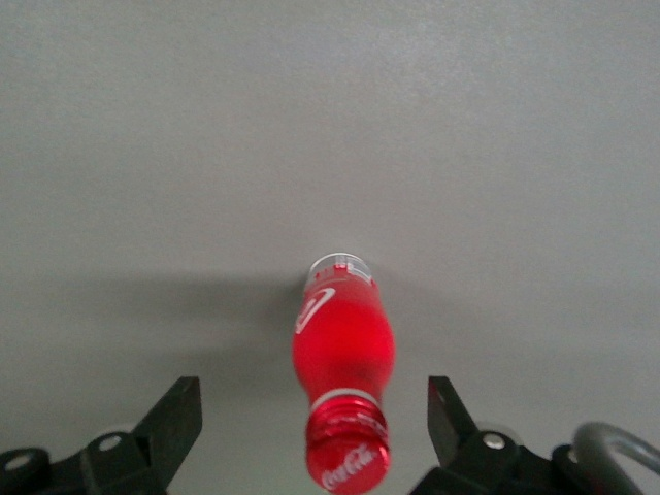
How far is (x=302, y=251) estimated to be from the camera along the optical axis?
292mm

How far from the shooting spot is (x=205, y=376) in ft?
1.01

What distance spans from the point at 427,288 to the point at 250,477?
0.22 m

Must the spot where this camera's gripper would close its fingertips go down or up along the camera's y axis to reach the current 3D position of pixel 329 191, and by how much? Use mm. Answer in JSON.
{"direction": "up", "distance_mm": 94}

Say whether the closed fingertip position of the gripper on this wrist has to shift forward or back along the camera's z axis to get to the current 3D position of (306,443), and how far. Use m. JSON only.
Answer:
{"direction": "back", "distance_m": 0.047}

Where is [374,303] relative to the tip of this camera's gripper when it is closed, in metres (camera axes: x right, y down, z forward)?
(0.028, -0.028, 0.028)

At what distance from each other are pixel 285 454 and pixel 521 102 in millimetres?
325

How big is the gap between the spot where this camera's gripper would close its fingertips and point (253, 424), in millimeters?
194

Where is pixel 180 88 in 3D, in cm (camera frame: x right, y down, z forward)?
(-10.4, -10.8, 26.7)

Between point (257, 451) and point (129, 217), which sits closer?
point (129, 217)

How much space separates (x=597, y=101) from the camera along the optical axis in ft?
0.91

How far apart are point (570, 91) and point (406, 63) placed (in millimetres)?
117

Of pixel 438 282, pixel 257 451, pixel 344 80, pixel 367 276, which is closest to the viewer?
pixel 367 276

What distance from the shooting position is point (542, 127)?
0.917ft

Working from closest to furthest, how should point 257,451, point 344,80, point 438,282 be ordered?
point 344,80 → point 438,282 → point 257,451

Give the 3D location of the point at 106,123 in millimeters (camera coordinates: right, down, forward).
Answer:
(-156, -86, 269)

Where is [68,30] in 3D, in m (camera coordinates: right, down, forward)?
(-0.174, -0.142, 0.257)

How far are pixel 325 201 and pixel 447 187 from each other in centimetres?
8.8

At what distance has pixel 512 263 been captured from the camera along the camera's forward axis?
29.9 cm

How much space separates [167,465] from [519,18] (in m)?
0.32

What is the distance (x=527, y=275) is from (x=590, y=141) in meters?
0.11

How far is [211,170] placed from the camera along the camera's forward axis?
0.28 m

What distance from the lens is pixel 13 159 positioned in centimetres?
27.2

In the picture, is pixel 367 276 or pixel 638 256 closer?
pixel 367 276

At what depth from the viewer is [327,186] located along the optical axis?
0.929 ft

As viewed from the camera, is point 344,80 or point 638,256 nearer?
point 344,80

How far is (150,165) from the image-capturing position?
27.6 centimetres
